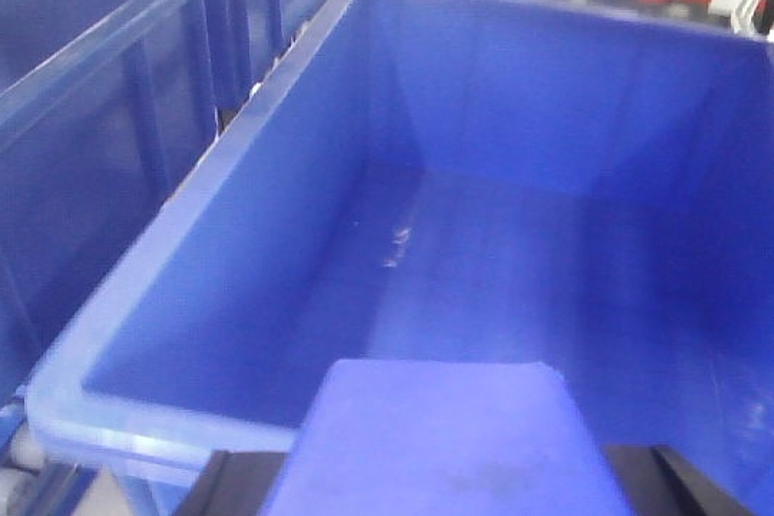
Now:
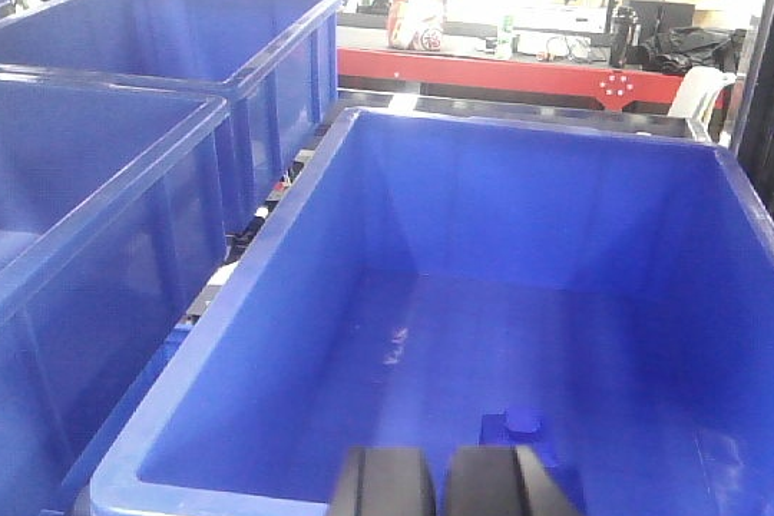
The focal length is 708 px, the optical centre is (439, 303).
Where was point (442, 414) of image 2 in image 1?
[441, 324]
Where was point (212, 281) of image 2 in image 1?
[202, 164]
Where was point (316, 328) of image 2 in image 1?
[308, 223]
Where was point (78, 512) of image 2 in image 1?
hidden
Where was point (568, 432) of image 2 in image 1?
[575, 351]
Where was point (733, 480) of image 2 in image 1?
[754, 417]
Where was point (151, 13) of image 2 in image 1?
out of view
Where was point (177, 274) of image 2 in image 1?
[160, 153]
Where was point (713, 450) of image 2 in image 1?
[731, 382]
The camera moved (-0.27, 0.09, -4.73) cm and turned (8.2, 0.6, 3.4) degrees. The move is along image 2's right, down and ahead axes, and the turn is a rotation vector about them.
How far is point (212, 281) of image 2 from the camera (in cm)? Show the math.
Match in image 1: (202, 164)
Lens distortion: small
Corrected for the turn = (202, 164) rotated by (-8.2, -0.6, -3.4) degrees = (193, 281)
Disparity in x = 193 - 212 = -19 px
Pixels from centre = 193 - 439 = -246 px
Depth = (focal length * move right - pixels from centre * move ahead) / disparity = (708 * (-0.27) - (-246) * (-4.73)) / (-19) = (-191.16 - 1163.58) / (-19) = -1354.74 / (-19) = 71.3 cm
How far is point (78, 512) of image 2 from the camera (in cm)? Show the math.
Match in image 1: hidden, so can't triangulate
Depth ≈ 48.6 cm
